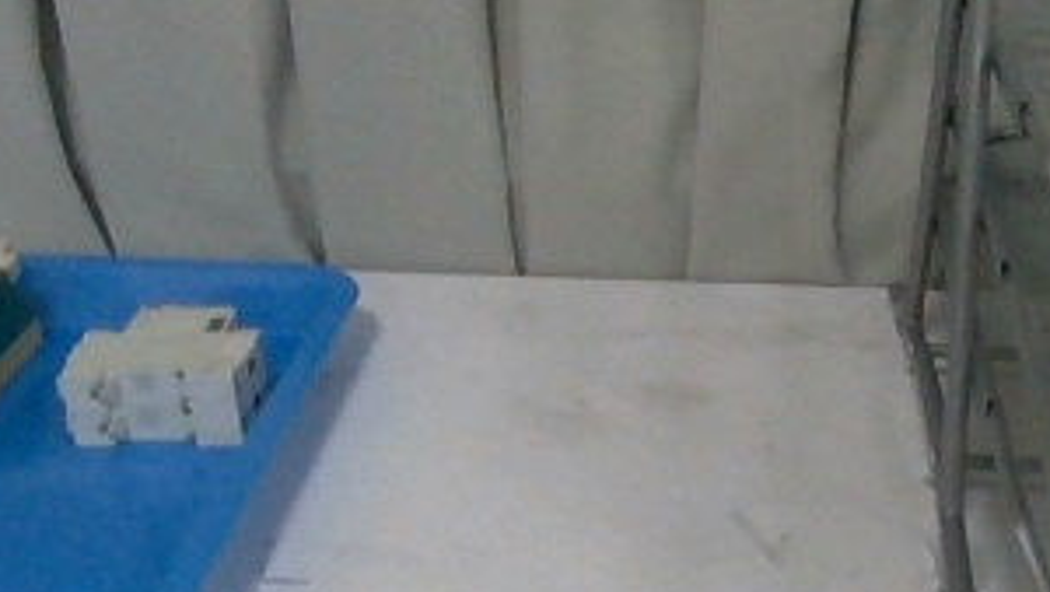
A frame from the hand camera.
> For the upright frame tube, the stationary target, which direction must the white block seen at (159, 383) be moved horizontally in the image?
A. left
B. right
B.
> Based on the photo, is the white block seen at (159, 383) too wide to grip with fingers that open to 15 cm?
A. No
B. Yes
A.
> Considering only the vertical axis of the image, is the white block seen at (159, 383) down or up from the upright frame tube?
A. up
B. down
B.
